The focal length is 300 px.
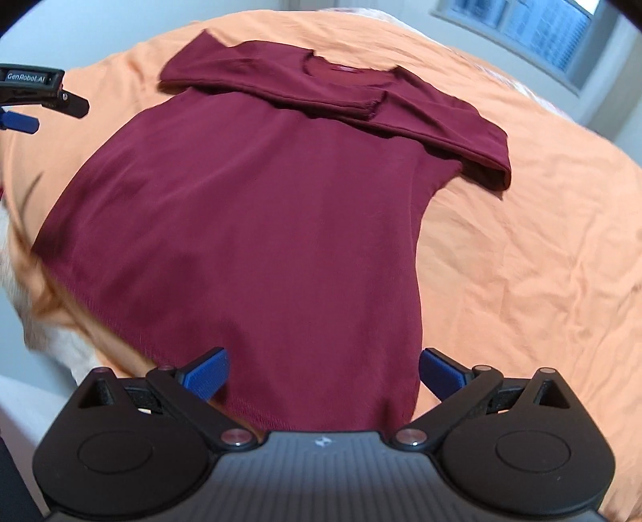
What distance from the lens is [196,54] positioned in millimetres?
347

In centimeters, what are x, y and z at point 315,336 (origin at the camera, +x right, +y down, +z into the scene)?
(-0.5, 3.7, 20.2)

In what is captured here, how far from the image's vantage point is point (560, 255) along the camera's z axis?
0.980 feet

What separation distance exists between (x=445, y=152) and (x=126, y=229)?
13.91 inches

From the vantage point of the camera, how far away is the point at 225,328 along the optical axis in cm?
19.3

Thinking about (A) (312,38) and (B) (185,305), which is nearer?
(B) (185,305)

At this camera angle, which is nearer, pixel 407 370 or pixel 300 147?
pixel 407 370

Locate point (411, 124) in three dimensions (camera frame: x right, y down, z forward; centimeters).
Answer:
(11.4, -20.5, 33.7)

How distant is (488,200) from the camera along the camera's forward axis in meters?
0.319

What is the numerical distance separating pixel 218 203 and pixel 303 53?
15.64 inches

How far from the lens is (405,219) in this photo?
256mm

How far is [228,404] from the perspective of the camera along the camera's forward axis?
0.573 feet

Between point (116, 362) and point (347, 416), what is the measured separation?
0.194 metres

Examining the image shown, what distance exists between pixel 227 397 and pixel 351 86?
1.414 feet

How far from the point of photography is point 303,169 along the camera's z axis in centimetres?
27.7

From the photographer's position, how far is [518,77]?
161.2cm

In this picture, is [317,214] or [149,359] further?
[317,214]
